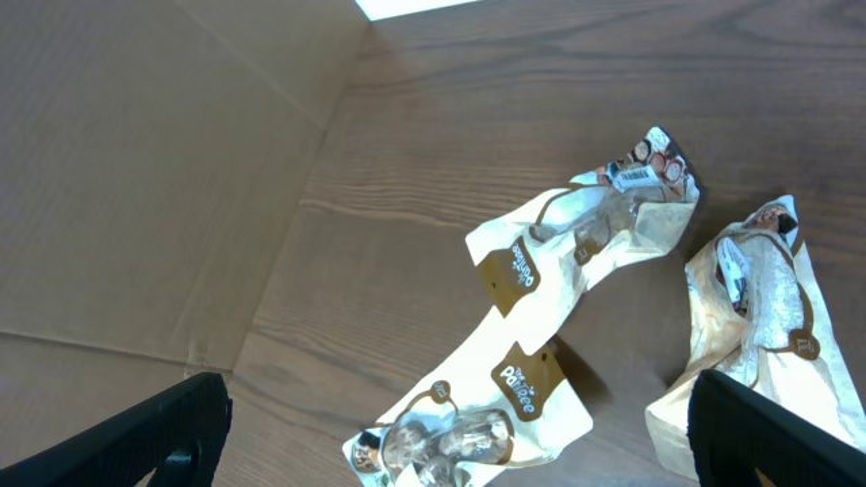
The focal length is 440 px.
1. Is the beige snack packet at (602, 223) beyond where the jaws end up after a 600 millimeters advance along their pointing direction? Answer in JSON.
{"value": false}
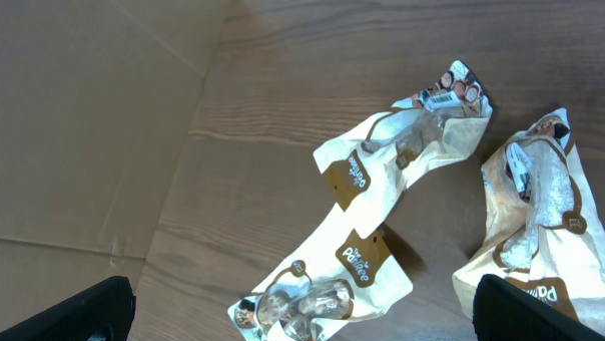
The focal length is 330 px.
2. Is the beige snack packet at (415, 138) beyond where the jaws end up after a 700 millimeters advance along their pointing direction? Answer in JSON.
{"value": false}
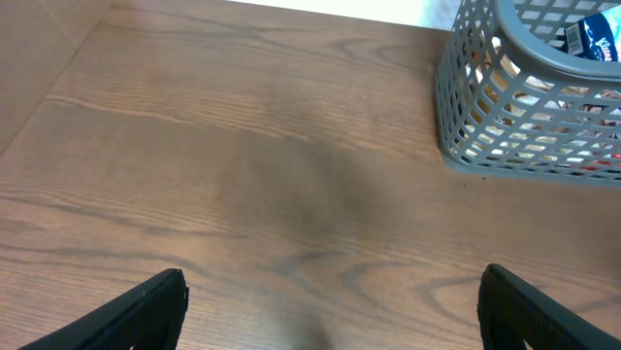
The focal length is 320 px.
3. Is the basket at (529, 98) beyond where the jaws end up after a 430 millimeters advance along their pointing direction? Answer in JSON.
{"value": false}
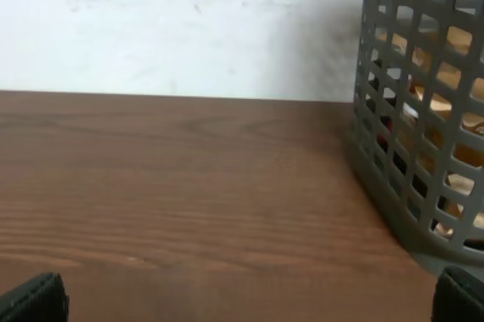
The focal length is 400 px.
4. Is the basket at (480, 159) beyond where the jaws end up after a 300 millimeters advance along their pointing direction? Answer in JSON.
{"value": false}
